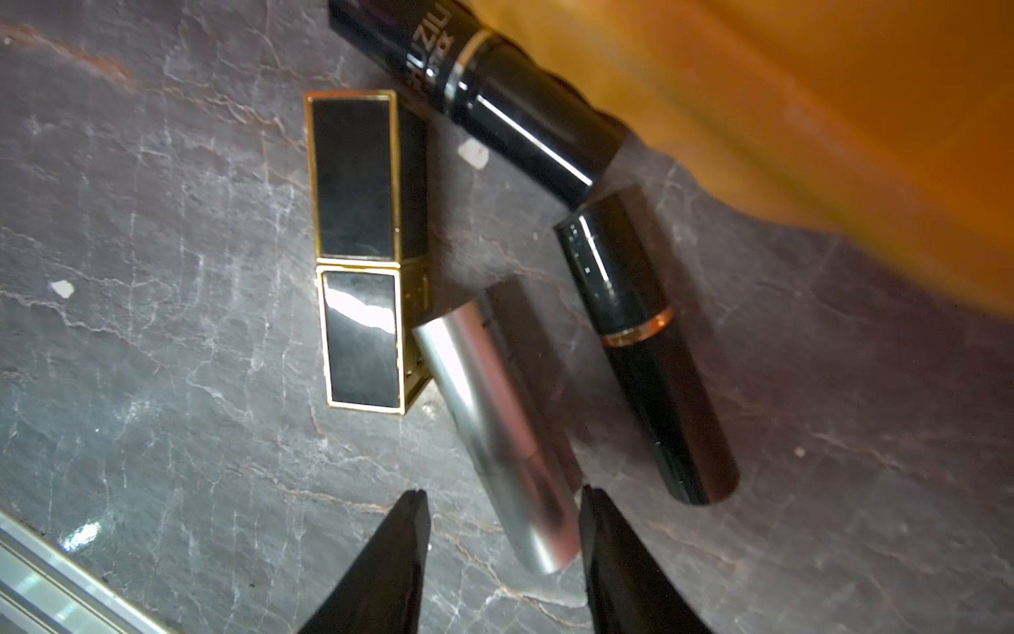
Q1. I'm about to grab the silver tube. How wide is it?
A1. 1.9 cm

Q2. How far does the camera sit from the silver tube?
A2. 9.0 cm

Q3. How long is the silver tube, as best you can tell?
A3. 7.4 cm

